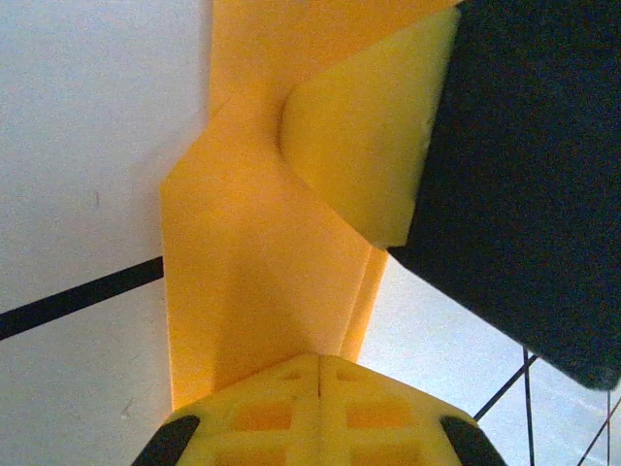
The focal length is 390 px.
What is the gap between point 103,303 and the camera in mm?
67

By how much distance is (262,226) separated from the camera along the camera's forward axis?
0.272ft

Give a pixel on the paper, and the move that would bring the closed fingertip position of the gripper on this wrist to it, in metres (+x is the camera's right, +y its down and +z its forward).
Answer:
(252, 282), offset (-0.014, -0.024, -0.011)

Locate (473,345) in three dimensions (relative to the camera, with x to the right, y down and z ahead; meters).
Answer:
(0.061, 0.040, 0.140)

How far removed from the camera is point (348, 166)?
63 mm

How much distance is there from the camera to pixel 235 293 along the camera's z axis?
0.081 meters

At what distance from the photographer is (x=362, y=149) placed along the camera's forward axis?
0.199 feet

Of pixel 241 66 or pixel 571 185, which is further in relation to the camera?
pixel 241 66

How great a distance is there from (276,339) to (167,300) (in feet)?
0.089

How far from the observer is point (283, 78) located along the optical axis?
0.081m

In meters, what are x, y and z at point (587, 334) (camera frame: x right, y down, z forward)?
(0.037, 0.013, 0.050)

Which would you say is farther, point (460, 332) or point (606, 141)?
point (460, 332)

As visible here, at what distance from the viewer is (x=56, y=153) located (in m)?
0.060

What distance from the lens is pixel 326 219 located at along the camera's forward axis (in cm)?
9.2

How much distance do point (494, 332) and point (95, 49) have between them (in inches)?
6.00

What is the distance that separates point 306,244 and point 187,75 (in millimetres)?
43

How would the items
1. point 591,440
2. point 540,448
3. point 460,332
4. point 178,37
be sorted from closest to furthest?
point 178,37, point 460,332, point 540,448, point 591,440

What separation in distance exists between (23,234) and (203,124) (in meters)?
0.035
